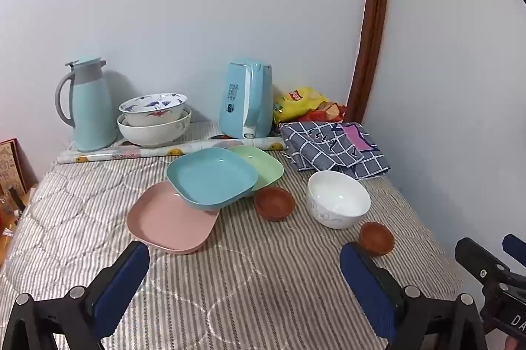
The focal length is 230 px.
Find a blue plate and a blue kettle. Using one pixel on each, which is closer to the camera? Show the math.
Blue plate: pixel (210, 179), depth ~ 40.6 cm
Blue kettle: pixel (245, 111), depth ~ 53.5 cm
Compare the depths: 40.6 < 53.5
Closer to the camera: blue plate
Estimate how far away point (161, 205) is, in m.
0.381
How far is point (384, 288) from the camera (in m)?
0.067
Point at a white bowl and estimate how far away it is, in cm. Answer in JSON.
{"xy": [338, 200], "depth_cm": 41.3}
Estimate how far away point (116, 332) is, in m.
0.205
